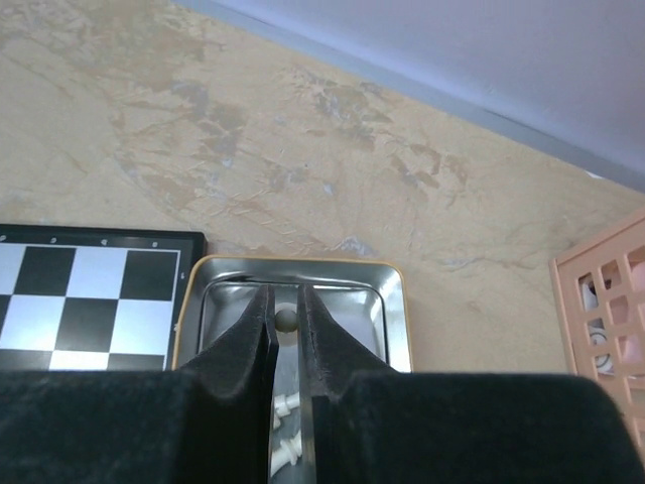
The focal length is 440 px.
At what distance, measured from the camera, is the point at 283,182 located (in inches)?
12.31

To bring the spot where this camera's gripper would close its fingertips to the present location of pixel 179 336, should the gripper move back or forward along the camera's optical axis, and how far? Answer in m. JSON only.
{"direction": "forward", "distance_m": 0.064}

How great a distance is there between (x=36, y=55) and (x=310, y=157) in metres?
0.239

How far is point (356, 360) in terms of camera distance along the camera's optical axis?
8.3 centimetres

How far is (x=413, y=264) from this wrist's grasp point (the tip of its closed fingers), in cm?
16.6

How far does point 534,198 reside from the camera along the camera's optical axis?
1.082ft

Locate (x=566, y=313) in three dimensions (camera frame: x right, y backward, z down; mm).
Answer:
(156, -289, 46)

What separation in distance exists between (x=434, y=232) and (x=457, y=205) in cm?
2.9

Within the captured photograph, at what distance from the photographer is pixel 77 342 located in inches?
9.34

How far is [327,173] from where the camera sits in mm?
319

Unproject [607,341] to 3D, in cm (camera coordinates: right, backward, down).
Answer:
(16.0, -25.6, 5.6)

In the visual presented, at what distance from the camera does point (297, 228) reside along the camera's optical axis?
0.299 metres

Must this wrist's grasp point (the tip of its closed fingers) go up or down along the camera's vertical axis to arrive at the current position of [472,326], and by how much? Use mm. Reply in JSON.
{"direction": "down", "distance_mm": 36}

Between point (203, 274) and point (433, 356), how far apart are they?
14.9 centimetres

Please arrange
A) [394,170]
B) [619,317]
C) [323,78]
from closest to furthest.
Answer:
[619,317], [394,170], [323,78]

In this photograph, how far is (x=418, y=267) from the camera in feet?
0.976

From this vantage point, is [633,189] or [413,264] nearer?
[413,264]

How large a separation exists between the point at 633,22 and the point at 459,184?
135 millimetres

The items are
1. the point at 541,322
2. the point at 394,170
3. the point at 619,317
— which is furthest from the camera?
the point at 394,170

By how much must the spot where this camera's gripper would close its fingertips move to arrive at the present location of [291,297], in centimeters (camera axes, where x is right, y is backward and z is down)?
(-0.7, -12.4, 1.7)

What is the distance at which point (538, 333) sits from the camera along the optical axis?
0.947 feet

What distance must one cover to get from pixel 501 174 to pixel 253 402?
323 mm

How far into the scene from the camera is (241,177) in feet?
1.019

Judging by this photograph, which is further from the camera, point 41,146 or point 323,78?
point 323,78

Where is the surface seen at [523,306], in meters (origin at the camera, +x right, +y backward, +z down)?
(0.131, -0.295, 0.042)

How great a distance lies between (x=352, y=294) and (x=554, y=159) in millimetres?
196
